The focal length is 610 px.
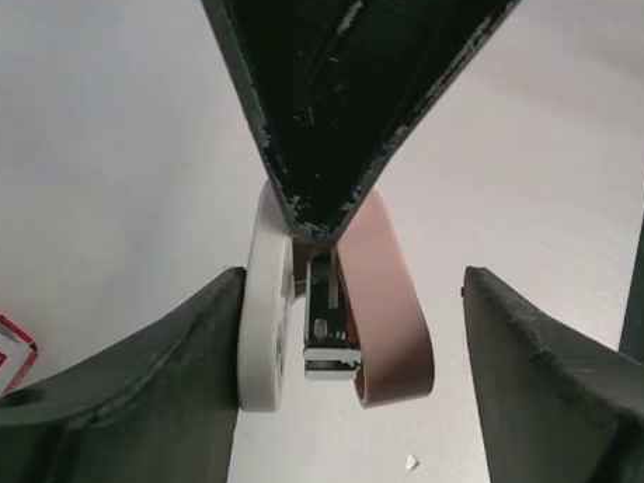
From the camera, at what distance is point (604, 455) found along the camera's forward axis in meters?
0.06

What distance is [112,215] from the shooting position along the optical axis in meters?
0.26

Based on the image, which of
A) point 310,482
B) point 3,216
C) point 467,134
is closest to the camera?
point 310,482

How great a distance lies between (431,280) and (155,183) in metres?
0.13

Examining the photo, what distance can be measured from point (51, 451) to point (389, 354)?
0.270 ft

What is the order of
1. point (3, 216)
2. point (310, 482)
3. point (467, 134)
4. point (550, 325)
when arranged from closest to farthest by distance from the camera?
point (550, 325)
point (310, 482)
point (3, 216)
point (467, 134)

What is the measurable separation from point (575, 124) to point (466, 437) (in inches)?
6.56

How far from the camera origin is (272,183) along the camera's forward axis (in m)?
0.14

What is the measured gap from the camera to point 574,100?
304 millimetres

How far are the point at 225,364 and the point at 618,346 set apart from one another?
20.3 cm

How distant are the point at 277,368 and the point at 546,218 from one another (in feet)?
0.62

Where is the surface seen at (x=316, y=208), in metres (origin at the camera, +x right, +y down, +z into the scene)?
(-0.001, -0.008, 0.139)

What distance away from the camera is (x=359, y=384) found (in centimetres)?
13.6

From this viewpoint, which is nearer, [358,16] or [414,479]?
[358,16]

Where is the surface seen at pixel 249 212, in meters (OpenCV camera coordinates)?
(-0.031, -0.013, 0.266)

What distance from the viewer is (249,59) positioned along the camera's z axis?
11.6 cm

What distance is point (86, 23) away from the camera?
0.968 feet

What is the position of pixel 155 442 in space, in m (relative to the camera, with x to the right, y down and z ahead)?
(-0.022, 0.027, 0.083)

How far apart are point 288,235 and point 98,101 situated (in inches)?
6.86

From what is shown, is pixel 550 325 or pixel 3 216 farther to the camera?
pixel 3 216

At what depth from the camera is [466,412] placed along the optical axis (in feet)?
0.80

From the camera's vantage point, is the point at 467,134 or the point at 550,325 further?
the point at 467,134

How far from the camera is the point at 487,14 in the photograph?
0.355 feet
